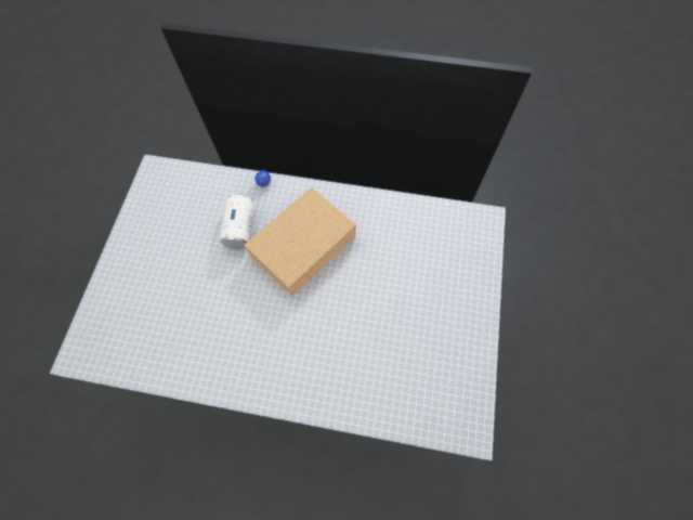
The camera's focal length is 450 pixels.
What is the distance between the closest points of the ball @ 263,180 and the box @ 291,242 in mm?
109 mm.

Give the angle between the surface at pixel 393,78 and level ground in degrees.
90°.

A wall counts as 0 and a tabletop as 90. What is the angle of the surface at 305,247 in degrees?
90°.

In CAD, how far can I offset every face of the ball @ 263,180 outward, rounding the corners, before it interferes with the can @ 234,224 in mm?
52 mm.

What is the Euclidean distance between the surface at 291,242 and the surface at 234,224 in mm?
145 mm.

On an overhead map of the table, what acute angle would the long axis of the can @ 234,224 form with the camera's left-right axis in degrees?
88°.

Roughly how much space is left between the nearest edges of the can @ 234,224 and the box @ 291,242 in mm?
13 mm.

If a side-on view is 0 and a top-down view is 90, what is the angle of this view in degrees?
67°.

